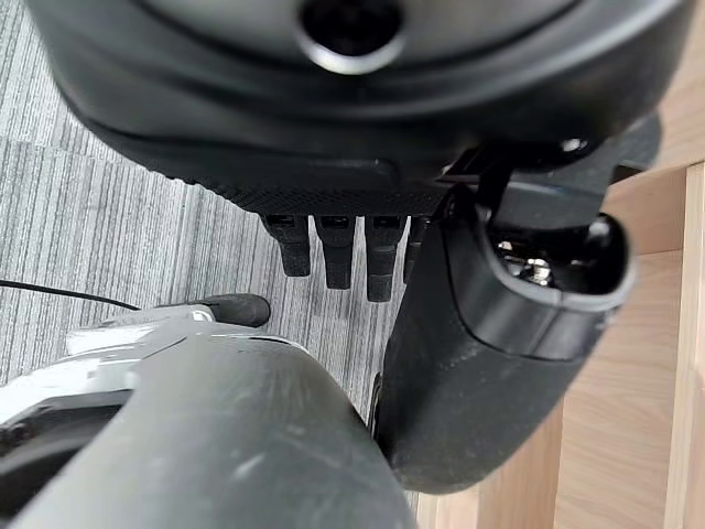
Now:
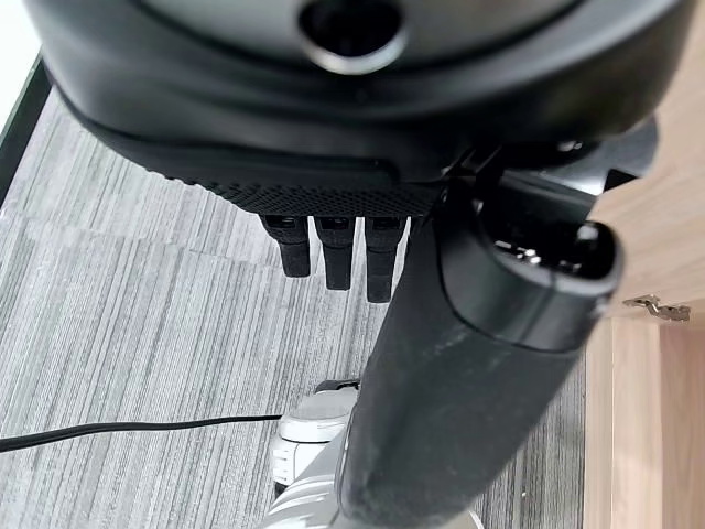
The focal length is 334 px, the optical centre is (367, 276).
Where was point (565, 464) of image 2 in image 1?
hidden
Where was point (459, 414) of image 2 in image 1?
on the gripper
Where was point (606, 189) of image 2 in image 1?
on the gripper
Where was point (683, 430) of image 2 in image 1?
hidden
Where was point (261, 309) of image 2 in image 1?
[56, 225]
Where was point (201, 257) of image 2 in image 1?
out of view
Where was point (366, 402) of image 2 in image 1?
on the gripper
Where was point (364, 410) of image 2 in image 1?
on the gripper
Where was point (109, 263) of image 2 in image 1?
out of view
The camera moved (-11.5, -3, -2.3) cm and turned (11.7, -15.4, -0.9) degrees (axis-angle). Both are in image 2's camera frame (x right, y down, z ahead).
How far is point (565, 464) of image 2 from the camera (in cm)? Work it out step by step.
Same point in image 1: hidden, so can't triangulate
Depth ~ 65.1 cm
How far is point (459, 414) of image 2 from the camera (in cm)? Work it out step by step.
Same point in image 1: it moves with the camera, so can't triangulate
Depth ~ 6.1 cm
